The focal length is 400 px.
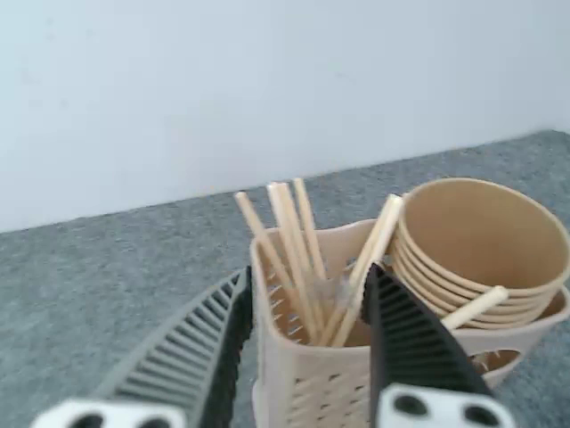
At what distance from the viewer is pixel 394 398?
0.075 metres

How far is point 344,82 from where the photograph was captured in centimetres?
43.1

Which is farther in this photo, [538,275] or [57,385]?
[57,385]

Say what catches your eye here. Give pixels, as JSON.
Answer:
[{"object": "basket", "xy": [303, 392]}]

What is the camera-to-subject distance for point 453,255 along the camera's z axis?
231 mm

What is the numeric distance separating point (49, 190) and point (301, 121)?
26.2 cm

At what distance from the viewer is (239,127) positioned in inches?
16.49

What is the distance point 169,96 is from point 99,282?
18.2 centimetres

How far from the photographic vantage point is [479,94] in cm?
52.3

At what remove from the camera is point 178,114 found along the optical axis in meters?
0.384

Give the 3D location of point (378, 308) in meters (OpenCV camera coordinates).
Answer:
(0.026, 0.025, 0.108)

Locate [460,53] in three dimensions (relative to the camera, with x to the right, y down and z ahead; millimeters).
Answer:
(204, -186, 467)

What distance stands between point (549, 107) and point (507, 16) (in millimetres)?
210

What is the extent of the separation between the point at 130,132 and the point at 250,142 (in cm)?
12.2

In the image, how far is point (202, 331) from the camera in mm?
99

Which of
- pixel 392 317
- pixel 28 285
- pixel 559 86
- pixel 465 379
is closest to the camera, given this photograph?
pixel 465 379

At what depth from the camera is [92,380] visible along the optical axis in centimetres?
30.8

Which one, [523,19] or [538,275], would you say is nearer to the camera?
[538,275]
